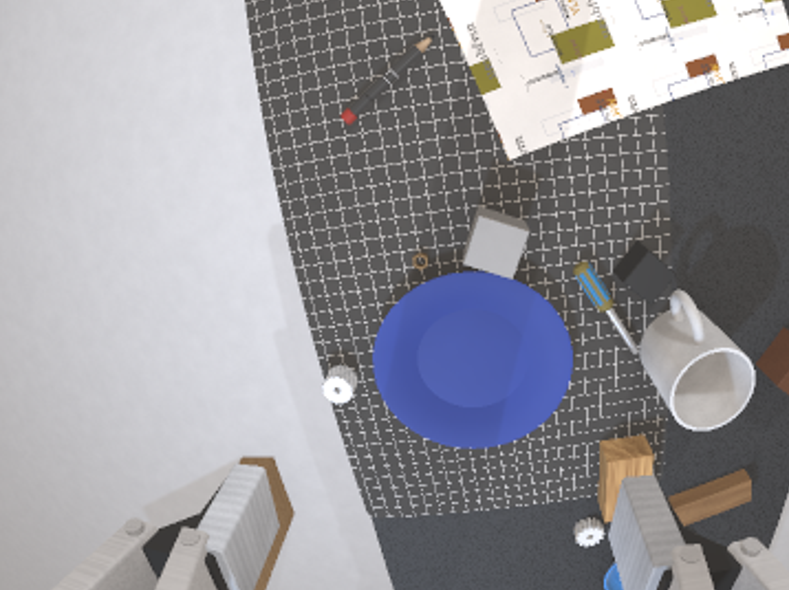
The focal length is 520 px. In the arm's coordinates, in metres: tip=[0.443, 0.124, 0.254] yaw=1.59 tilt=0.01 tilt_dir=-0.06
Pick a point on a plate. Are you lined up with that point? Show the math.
Plate: at (472, 359)
Going straight down, the gripper lands at: (462, 221)
Gap right in the image ~ 0.012 m
Gap up in the image ~ -0.129 m
Image right, in the arm's axes = (cos(yaw), sin(yaw)) = (cos(1.59), sin(1.59)) = (-0.019, 1.000)
Image up, in the arm's axes = (-sin(yaw), cos(yaw)) = (-1.000, -0.019)
Move = gap right * image right + gap up * image up = 0.012 * (-0.019, 1.000) + (-0.129) * (-1.000, -0.019) = (0.129, 0.014) m
New position = tip + move = (0.443, 0.124) + (0.129, 0.014) = (0.572, 0.138) m
Distance to move = sqrt(0.129**2 + 0.014**2) = 0.130 m
Lined up (within 0.02 m)? 0.130 >= 0.02, so no
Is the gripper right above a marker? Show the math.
Marker: at (384, 80)
Going straight down, the gripper lands at: (462, 221)
Gap right in the image ~ -0.065 m
Gap up in the image ~ 0.118 m
Image right, in the arm's axes = (cos(yaw), sin(yaw)) = (cos(1.59), sin(1.59)) = (-0.019, 1.000)
Image up, in the arm's axes = (-sin(yaw), cos(yaw)) = (-1.000, -0.019)
Move = gap right * image right + gap up * image up = -0.065 * (-0.019, 1.000) + 0.118 * (-1.000, -0.019) = (-0.117, -0.067) m
New position = tip + move = (0.443, 0.124) + (-0.117, -0.067) = (0.326, 0.057) m
Distance to move = sqrt((-0.117)**2 + (-0.067)**2) = 0.135 m
Lined up (within 0.02 m)? 0.135 >= 0.02, so no
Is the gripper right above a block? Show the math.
Block: at (494, 243)
Going straight down, the gripper lands at: (462, 221)
Gap right in the image ~ 0.025 m
Gap up in the image ~ -0.008 m
Image right, in the arm's axes = (cos(yaw), sin(yaw)) = (cos(1.59), sin(1.59)) = (-0.019, 1.000)
Image up, in the arm's axes = (-sin(yaw), cos(yaw)) = (-1.000, -0.019)
Move = gap right * image right + gap up * image up = 0.025 * (-0.019, 1.000) + (-0.008) * (-1.000, -0.019) = (0.008, 0.025) m
New position = tip + move = (0.443, 0.124) + (0.008, 0.025) = (0.451, 0.149) m
Distance to move = sqrt(0.008**2 + 0.025**2) = 0.026 m
Lined up (within 0.02 m)? 0.026 >= 0.02, so no
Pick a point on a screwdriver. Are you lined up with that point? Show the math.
Screwdriver: at (600, 298)
Going straight down, the gripper lands at: (462, 221)
Gap right in the image ~ 0.121 m
Gap up in the image ~ -0.061 m
Image right, in the arm's axes = (cos(yaw), sin(yaw)) = (cos(1.59), sin(1.59)) = (-0.019, 1.000)
Image up, in the arm's axes = (-sin(yaw), cos(yaw)) = (-1.000, -0.019)
Move = gap right * image right + gap up * image up = 0.121 * (-0.019, 1.000) + (-0.061) * (-1.000, -0.019) = (0.059, 0.122) m
New position = tip + move = (0.443, 0.124) + (0.059, 0.122) = (0.502, 0.246) m
Distance to move = sqrt(0.059**2 + 0.122**2) = 0.136 m
Lined up (within 0.02 m)? 0.136 >= 0.02, so no
